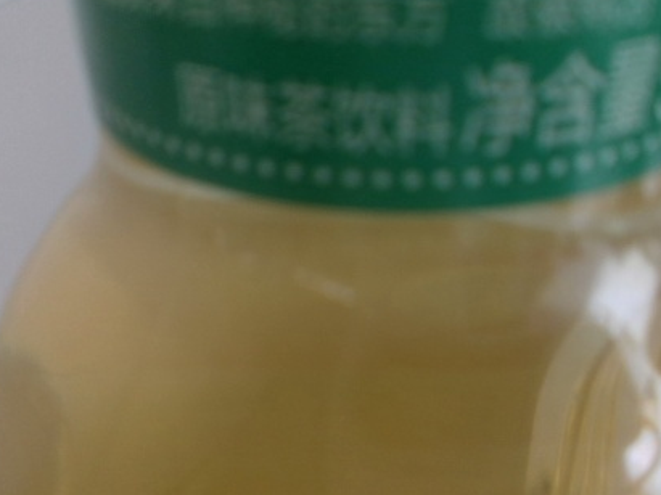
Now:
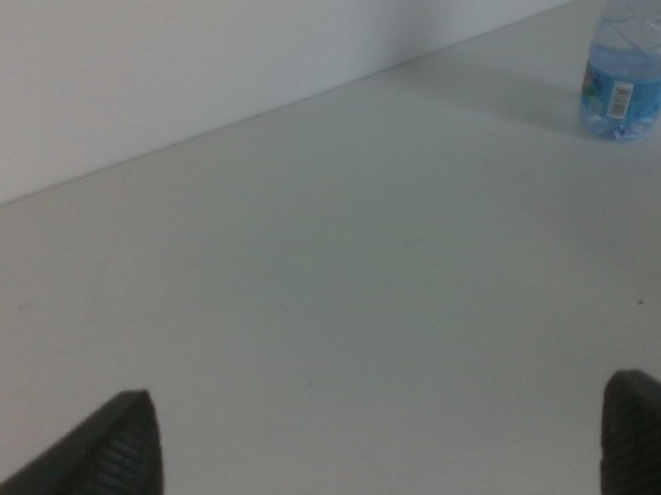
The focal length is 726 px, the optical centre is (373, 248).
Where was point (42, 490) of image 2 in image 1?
on the gripper
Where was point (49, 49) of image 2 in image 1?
out of view
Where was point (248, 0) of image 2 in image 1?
out of view
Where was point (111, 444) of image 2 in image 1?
on the gripper
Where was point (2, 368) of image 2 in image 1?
out of view
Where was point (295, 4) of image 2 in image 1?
out of view
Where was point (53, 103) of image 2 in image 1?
out of view
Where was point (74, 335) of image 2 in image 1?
out of view
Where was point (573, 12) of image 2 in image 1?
out of view
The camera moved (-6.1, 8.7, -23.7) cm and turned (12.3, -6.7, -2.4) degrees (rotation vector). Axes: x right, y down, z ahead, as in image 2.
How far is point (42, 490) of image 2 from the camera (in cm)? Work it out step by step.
In image 1: it moves with the camera, so can't triangulate
Depth by eye ≈ 8.4 cm
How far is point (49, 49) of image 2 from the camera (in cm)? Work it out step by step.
In image 1: out of view, so can't triangulate
Depth by eye ≈ 51.5 cm
